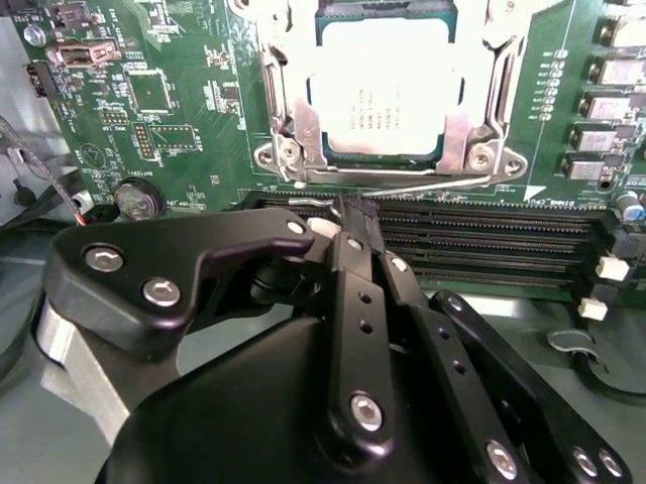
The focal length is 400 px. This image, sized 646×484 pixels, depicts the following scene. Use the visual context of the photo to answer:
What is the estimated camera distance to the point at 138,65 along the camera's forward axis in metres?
0.15

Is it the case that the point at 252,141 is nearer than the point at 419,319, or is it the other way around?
the point at 419,319

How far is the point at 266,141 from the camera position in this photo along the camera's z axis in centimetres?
15.9

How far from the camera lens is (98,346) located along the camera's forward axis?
69 millimetres

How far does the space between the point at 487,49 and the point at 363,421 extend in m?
0.11

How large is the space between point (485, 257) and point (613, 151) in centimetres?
5.8

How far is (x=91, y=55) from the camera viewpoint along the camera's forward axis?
139mm

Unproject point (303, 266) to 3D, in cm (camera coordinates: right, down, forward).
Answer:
(-0.5, 0.8, 11.4)

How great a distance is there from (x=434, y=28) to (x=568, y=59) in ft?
0.14

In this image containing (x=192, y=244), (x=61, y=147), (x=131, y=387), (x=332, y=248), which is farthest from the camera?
(x=61, y=147)

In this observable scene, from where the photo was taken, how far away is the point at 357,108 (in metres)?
0.14

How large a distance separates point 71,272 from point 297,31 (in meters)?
0.10

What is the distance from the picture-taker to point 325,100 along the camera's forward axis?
0.448 ft

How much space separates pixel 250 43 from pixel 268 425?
0.406 ft

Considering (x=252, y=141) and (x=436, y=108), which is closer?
(x=436, y=108)

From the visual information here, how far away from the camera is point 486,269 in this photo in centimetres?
16.8

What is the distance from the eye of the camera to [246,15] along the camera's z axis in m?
0.13

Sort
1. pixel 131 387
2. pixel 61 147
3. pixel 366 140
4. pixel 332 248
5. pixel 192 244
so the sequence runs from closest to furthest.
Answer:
pixel 131 387 → pixel 192 244 → pixel 332 248 → pixel 366 140 → pixel 61 147

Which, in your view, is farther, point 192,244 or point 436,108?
point 436,108

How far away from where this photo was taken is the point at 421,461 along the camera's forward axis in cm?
6.8

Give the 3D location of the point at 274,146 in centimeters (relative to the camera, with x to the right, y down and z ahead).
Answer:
(-1.8, -3.5, 15.4)

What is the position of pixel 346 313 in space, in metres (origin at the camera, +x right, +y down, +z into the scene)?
(0.005, 0.016, 0.088)

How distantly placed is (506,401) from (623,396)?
0.244ft
